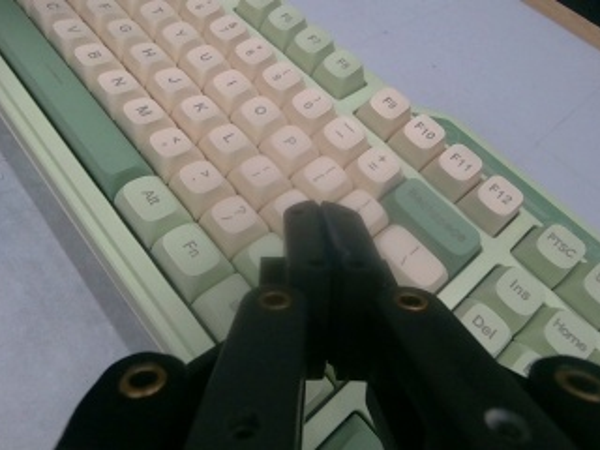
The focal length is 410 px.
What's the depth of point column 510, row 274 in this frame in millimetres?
About 139 mm
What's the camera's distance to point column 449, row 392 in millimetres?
About 54 mm
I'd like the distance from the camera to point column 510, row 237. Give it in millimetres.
About 156 mm
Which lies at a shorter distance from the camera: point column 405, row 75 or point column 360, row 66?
Point column 360, row 66
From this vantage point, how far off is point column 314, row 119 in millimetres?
About 162 mm
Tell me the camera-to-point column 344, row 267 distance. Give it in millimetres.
About 80 mm
